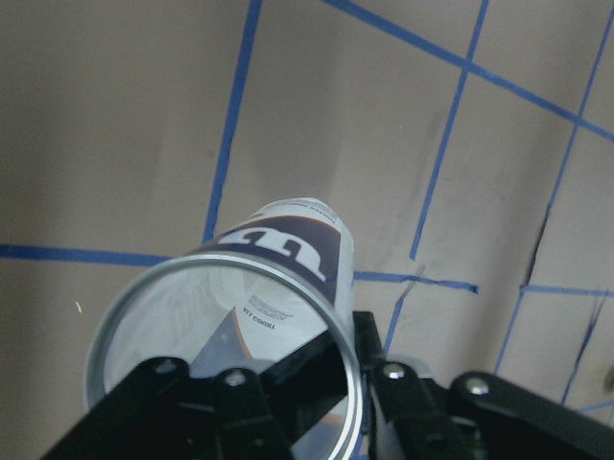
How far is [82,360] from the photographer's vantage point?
0.349m

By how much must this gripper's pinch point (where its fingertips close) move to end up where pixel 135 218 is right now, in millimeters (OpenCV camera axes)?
(-145, -46, 176)

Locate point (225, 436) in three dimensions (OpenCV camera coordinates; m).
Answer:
(-0.017, 0.040, 0.085)

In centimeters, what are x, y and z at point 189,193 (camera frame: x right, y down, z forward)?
(-9.8, -2.8, 35.1)

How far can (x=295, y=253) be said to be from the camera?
0.153 meters

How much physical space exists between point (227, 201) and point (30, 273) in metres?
0.149

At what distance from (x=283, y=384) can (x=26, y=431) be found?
33.5cm

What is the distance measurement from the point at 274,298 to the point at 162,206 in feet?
0.584

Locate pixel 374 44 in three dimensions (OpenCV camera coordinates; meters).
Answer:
(0.053, -0.162, 0.395)

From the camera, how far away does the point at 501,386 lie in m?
0.104

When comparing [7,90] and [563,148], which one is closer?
[7,90]

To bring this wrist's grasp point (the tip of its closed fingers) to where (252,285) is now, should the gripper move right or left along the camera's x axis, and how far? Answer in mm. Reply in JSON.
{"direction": "left", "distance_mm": 38}

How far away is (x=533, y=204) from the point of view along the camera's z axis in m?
0.606

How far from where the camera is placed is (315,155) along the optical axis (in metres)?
0.400

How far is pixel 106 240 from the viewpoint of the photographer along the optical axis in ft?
1.080

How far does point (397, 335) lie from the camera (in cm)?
54.3

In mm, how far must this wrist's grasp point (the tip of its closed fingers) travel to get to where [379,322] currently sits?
371

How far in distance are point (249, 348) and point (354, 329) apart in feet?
0.248

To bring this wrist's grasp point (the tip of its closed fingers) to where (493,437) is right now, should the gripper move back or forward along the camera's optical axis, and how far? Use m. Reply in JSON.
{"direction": "back", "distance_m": 0.058}

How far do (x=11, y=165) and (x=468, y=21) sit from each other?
0.413 m

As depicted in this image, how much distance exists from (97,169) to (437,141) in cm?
32.9

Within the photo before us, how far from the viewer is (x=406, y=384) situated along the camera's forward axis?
10.7 cm

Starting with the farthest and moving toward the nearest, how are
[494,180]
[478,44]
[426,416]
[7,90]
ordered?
[494,180] → [478,44] → [7,90] → [426,416]

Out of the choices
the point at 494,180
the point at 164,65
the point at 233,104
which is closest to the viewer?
the point at 164,65

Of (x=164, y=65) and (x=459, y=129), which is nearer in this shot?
(x=164, y=65)

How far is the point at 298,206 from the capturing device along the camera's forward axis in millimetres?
242

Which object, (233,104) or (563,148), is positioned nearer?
(233,104)
